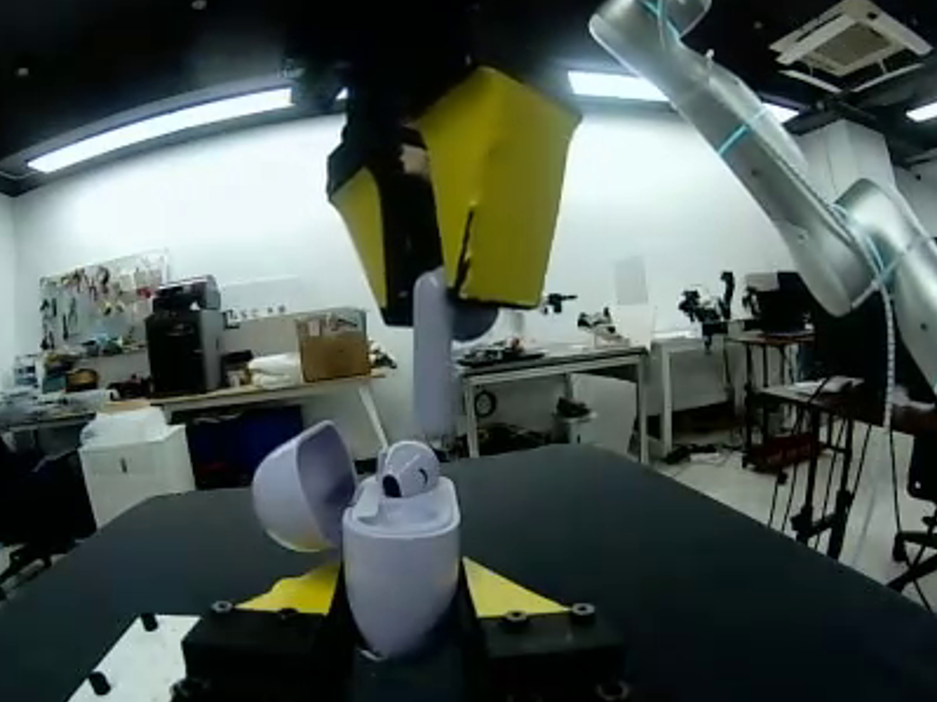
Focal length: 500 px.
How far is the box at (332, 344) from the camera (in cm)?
252.2
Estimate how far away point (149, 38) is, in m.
2.296
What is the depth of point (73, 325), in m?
2.970
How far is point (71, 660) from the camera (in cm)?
25.0
